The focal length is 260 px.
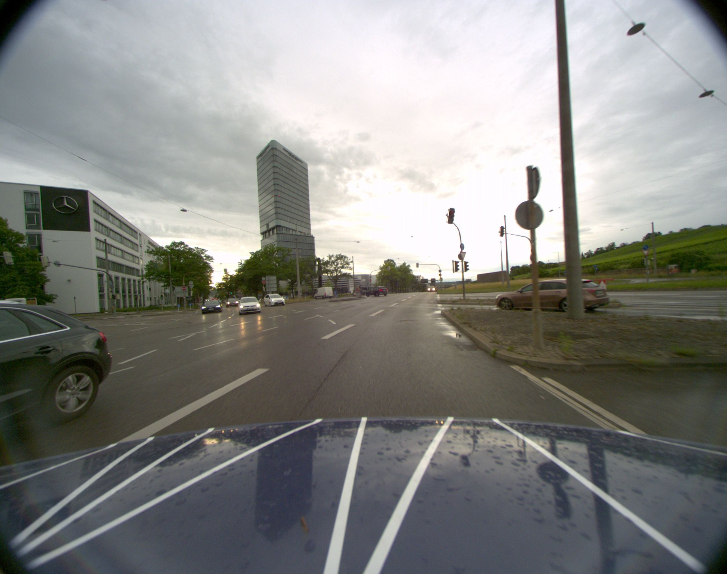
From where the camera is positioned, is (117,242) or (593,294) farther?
(117,242)

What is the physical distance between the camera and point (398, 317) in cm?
1309

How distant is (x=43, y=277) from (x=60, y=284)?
8783 millimetres

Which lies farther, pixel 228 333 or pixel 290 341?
pixel 228 333

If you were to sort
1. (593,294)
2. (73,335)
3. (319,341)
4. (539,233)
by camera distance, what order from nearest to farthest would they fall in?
(73,335)
(539,233)
(319,341)
(593,294)

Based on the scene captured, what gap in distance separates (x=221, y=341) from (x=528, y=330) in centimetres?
998

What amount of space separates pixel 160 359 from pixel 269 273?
2080 inches

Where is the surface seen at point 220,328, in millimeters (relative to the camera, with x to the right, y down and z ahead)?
(-7187, 1933, 12682)

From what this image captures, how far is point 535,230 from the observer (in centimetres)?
490

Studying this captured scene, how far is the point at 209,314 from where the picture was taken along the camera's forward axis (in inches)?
978

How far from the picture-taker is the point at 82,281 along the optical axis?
4508cm

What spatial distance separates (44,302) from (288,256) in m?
38.3

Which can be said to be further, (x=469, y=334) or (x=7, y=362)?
(x=469, y=334)

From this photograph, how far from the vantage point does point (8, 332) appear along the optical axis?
2817 millimetres

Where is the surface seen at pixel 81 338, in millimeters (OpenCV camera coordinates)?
(-3914, 680, 3526)

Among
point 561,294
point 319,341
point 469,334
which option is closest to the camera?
point 469,334

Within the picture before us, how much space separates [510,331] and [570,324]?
6.18 feet

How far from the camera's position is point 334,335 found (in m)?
9.07

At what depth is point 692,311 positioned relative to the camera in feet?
30.6

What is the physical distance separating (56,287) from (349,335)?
62.7 meters

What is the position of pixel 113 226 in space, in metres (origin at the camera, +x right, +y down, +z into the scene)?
(-54.26, -13.66, 55.14)

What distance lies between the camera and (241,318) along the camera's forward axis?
18140mm

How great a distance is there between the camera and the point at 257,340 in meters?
8.86
